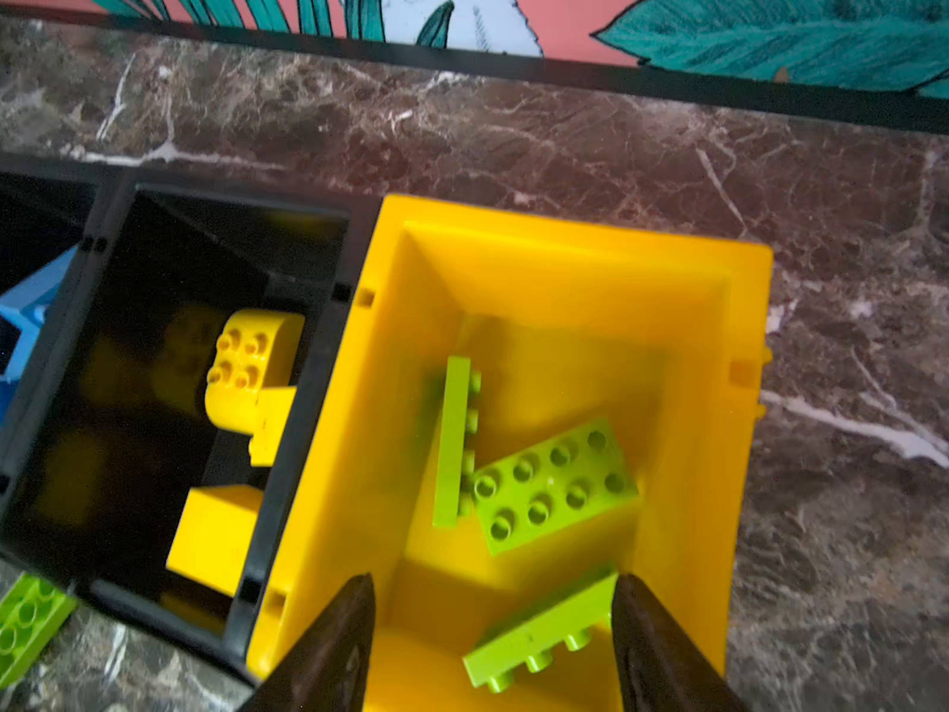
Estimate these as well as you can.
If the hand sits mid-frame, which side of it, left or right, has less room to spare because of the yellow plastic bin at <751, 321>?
Right.
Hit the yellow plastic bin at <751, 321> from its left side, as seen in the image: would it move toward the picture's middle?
No.
